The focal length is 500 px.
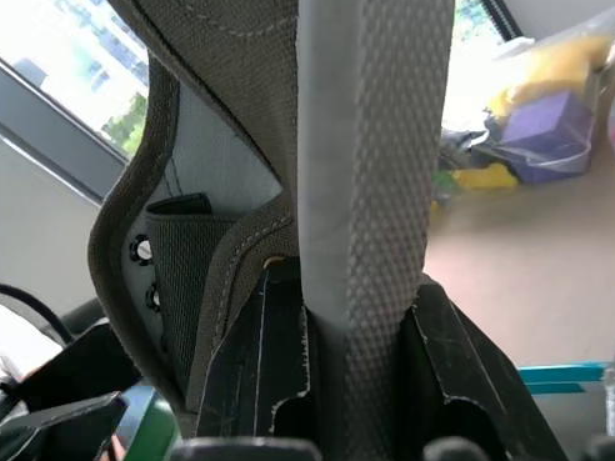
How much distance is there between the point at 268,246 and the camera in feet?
0.372

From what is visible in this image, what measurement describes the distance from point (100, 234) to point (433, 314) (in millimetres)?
100

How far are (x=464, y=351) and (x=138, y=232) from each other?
0.337 feet

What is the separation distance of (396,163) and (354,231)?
0.033ft

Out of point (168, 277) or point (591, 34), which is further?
point (591, 34)

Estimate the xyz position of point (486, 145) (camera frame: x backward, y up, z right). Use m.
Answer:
(-0.432, 0.073, 0.156)

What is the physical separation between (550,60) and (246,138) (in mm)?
426

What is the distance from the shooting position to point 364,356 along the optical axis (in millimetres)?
67

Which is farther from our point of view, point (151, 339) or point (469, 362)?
point (151, 339)

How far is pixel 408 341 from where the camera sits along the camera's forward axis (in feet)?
0.217

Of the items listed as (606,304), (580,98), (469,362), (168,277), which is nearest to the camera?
(469,362)

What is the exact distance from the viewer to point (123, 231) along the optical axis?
5.41 inches

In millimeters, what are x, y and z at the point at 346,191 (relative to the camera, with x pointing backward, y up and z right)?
(-61, 5, 5)

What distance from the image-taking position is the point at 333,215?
6.2 cm

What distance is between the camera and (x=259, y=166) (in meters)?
0.115

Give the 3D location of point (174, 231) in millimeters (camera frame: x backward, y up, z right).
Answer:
(-124, 0, -33)

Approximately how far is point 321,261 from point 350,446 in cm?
2.8

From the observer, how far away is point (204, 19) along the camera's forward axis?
0.090m

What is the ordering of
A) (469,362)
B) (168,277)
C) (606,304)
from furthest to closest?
(606,304) > (168,277) > (469,362)

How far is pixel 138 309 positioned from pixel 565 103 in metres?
0.383

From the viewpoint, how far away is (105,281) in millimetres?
136

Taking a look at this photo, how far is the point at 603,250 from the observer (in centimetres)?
33.5

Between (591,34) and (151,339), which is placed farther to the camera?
(591,34)
